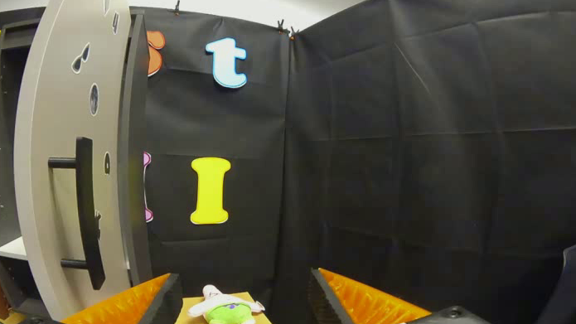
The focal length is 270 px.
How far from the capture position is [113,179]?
15.57 inches

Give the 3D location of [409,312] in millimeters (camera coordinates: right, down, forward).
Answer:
(58, 75, 91)

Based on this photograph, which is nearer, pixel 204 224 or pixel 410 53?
pixel 410 53

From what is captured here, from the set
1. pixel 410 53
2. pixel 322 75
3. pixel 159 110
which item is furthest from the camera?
pixel 322 75

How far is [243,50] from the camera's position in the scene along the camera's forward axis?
1160mm

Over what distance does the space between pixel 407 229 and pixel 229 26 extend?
4.075 feet

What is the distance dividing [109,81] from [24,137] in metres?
0.288

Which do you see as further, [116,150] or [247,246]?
[247,246]

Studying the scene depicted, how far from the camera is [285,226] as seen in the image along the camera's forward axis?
1250 millimetres

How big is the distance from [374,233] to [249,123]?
74.9 cm

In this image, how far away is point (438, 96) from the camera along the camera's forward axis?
669mm

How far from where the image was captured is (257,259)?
1.227 meters

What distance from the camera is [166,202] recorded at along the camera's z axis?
0.969 metres

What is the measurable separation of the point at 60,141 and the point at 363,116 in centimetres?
89.9

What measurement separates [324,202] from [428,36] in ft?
2.604

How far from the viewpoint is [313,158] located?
112.9 cm

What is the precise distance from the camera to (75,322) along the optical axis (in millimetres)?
64

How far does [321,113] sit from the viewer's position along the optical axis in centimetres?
110.3

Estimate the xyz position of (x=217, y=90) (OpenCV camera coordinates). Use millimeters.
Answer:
(-303, -357, 1095)

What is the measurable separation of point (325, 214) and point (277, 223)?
12.83 inches

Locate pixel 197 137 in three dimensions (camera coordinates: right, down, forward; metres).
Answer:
(-0.374, -0.117, 1.050)

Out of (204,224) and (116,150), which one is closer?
(116,150)

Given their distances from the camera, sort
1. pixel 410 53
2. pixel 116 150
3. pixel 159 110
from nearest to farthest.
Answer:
pixel 116 150 → pixel 410 53 → pixel 159 110
